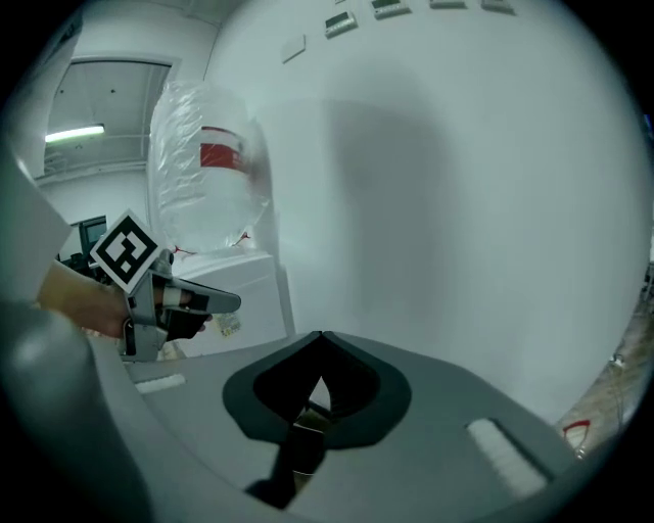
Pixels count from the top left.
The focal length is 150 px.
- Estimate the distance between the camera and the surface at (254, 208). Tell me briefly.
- About 0.362 m from the camera.
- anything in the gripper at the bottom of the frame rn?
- can't tell for sure
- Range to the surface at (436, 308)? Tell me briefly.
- The camera is 0.228 m from the surface at (436, 308).
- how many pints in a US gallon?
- 8 pints
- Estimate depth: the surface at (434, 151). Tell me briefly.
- 0.174 m, roughly.
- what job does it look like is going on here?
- Someone seems to be working near a water dispenser with a hand-held gripper, but the exact task isn't clear.
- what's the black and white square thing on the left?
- It's a fiducial marker, like an ArUco tag, by the person's hand.
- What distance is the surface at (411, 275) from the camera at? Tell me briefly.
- About 0.243 m.
